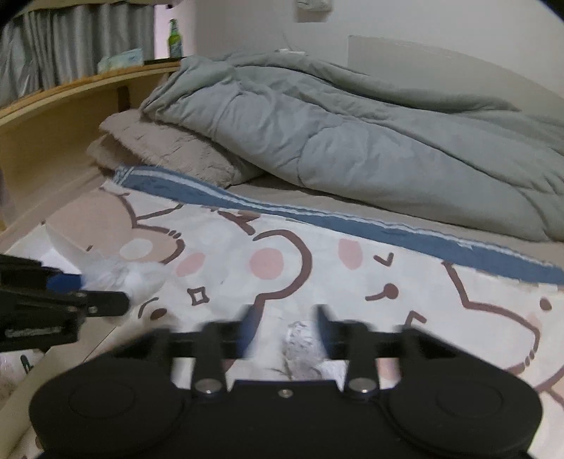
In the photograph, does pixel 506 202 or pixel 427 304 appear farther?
pixel 506 202

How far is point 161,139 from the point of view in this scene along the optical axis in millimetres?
501

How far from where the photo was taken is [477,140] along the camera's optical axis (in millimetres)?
412

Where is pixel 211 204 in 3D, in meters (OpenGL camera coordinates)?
(-0.137, 0.075, -0.457)

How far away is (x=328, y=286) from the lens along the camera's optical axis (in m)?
0.286

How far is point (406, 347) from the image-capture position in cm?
7.3

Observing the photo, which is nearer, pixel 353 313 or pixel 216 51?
pixel 353 313

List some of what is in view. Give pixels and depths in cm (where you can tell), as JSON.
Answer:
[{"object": "wooden shelf", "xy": [88, 85], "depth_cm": 47.7}, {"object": "cloth", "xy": [303, 346]}, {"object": "green bottle", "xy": [175, 39], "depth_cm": 83.3}]

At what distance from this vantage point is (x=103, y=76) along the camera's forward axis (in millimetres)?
506

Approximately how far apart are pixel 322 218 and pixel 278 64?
21.80 inches

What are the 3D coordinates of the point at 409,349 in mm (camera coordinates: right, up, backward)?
(38, -32, -71)

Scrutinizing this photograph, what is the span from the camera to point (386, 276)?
286mm

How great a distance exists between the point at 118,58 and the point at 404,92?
3.182 ft

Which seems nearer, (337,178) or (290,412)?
(290,412)

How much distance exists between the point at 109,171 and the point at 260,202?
50.0 centimetres

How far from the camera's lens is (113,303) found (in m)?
0.143

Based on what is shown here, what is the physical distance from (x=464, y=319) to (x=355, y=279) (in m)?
0.137

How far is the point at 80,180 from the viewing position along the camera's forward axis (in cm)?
56.3
